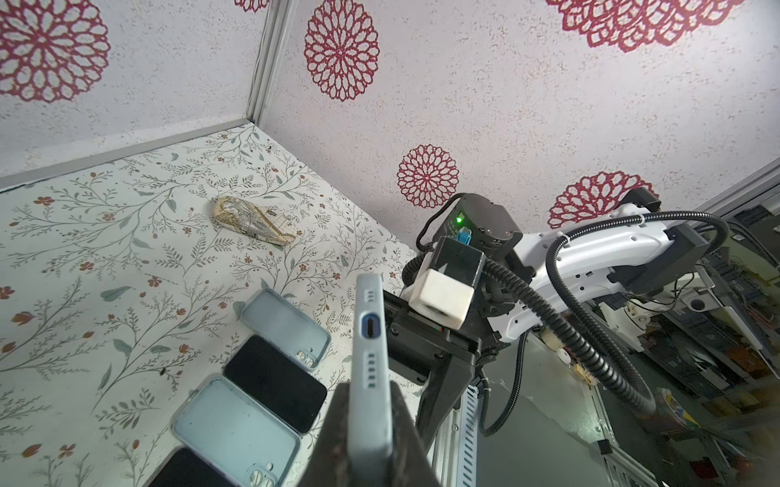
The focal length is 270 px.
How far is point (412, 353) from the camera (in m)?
0.212
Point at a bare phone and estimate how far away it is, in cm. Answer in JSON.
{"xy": [369, 418], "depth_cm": 6.7}
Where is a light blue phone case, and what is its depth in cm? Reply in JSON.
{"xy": [234, 433], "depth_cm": 34.1}
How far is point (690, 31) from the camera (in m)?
0.479
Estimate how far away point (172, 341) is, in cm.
37.3
